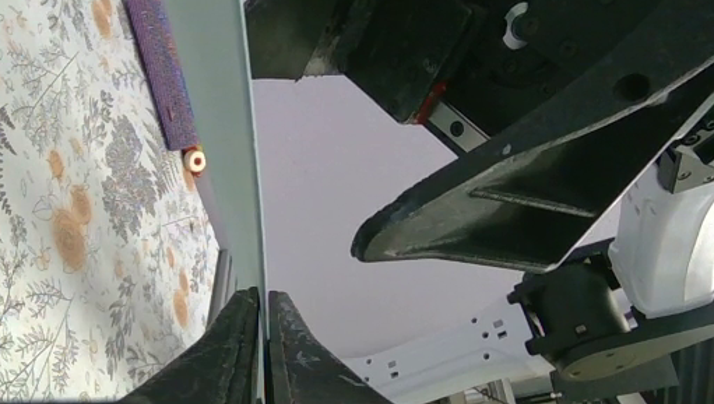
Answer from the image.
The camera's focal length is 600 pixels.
Which of the spot at pixel <601, 144> and the spot at pixel <190, 185> is at the greater distance from the camera? Tell me briefly. Looks like the spot at pixel <190, 185>.
The spot at pixel <21, 298> vs the spot at pixel <134, 148>, which is nearer the lens? Answer in a sentence. The nearer one is the spot at pixel <21, 298>.
What's the depth to the spot at pixel <168, 63> in metres? Answer in a sentence. It's about 0.689 m away.
Could you check which is nearer to the camera, the spot at pixel <485, 186> or the spot at pixel <347, 232>? Answer in a sentence. The closer one is the spot at pixel <485, 186>.
If you stretched a string from the spot at pixel <134, 148> straight to the spot at pixel <21, 298>, how long would it be in metres? Answer in a sentence. My estimate is 0.289 m.
